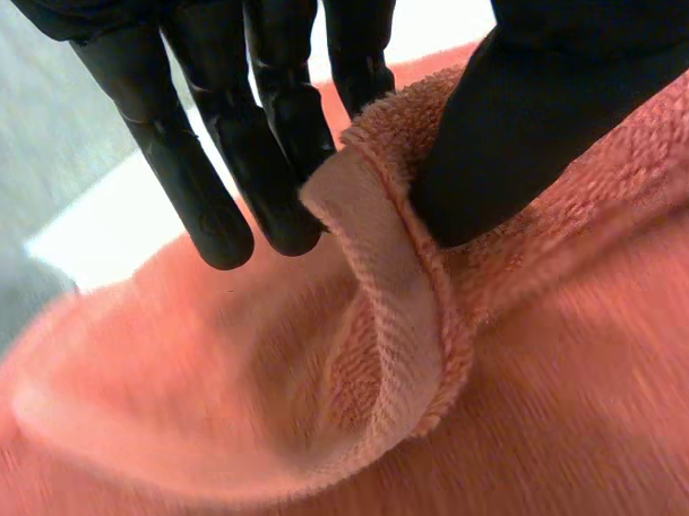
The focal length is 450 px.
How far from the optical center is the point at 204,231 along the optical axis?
119 mm

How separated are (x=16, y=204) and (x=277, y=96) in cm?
52.0

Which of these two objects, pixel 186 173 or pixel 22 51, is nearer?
pixel 186 173

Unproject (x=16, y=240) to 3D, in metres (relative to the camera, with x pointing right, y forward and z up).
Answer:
(-0.388, 0.519, 0.021)

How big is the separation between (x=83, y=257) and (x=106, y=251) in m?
0.037

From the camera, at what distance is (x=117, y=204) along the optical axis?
42.9cm

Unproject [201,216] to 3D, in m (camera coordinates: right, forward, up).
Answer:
(-0.038, 0.118, 0.011)

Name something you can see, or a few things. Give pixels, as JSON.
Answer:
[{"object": "orange towel", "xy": [393, 278]}]

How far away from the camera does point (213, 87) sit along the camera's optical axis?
0.122 meters

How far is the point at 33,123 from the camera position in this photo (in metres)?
0.501

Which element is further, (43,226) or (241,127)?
(43,226)

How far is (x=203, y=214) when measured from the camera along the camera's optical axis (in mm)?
118

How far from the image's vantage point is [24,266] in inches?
13.45

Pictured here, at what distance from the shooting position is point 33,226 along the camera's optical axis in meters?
0.526

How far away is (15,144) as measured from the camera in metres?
0.496

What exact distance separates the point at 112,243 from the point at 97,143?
264 mm
